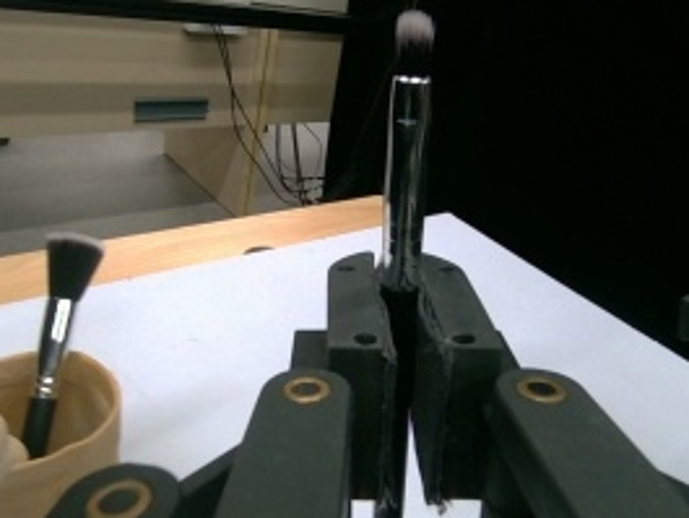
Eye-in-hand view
(1) For this image, determine the depth of the spot at pixel column 178, row 368. (Unit: m) No need to be exact.
Solution: 0.4
(2) Quick one: depth of the spot at pixel column 380, row 126 in m? No need to be exact.
Solution: 1.6
(3) From the camera, how far is the spot at pixel column 534, row 92 in m? No need to be exact.
Solution: 1.4
(4) Nearer to camera: the spot at pixel column 344, row 108, or the spot at pixel column 89, row 417?
Solution: spot at pixel column 89, row 417
(5) Checking: how far is the spot at pixel column 224, row 66 from my camera right now in m? No need to be exact.
Solution: 1.6
